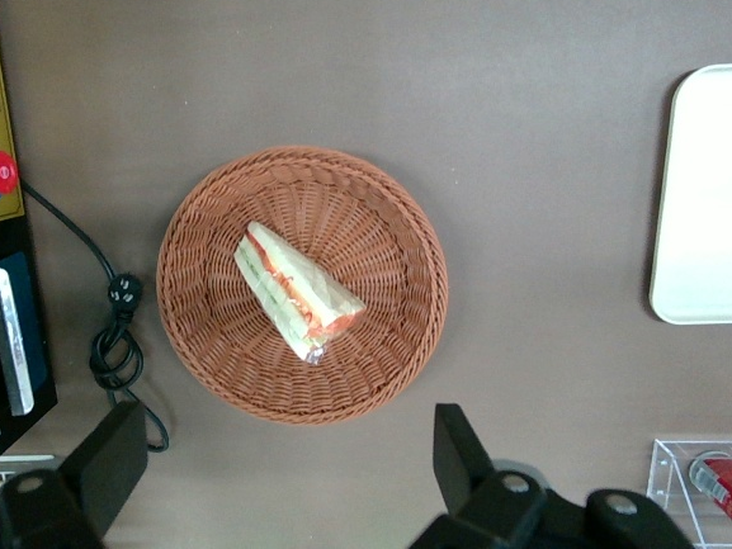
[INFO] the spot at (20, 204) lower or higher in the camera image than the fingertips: higher
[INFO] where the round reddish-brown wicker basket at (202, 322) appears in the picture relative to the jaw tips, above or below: above
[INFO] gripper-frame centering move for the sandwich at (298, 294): left by 1.5 centimeters, then down by 3.3 centimeters
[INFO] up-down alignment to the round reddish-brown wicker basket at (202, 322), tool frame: down by 8.7 centimeters
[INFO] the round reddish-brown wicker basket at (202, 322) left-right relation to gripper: left
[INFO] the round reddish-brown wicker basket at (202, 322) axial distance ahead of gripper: 36.5 centimeters
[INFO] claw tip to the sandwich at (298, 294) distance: 27.9 centimeters
